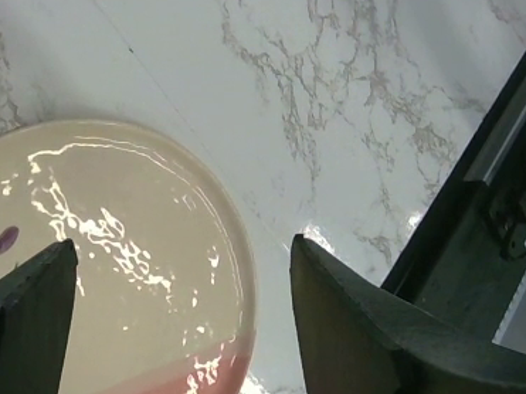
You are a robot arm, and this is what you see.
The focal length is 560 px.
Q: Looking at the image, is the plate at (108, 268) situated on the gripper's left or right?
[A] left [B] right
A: [A]
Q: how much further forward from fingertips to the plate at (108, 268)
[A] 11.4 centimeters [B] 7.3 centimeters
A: [B]
